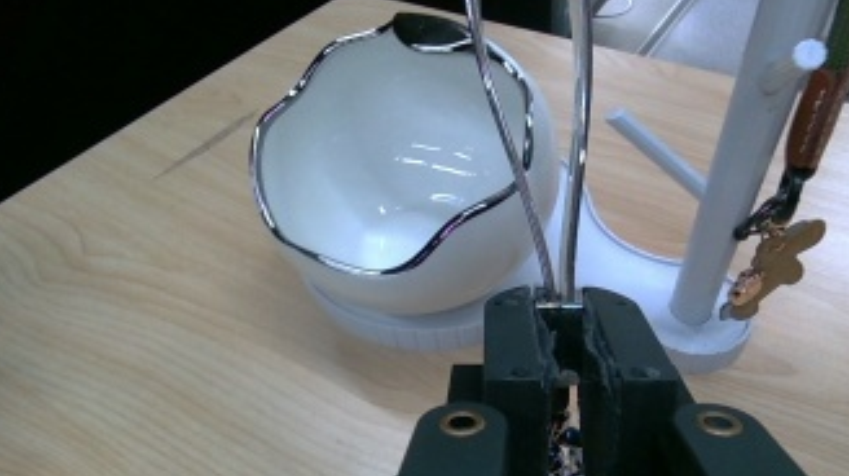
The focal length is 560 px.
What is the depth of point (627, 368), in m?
0.081
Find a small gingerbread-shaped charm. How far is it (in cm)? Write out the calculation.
Position in the image: (777, 270)
Edges: (741, 319), (807, 220)
Apparent span = √((807 − 741)² + (319 − 220)²) = 119 px
Physical span ≈ 5.1 cm
Depth = focal length × physical span ÷ apparent span = 560 × 5.1 ÷ 119 = 24.0 cm
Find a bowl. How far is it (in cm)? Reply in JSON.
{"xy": [389, 197], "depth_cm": 29.9}
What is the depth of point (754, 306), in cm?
25.0
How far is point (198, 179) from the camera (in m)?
0.367
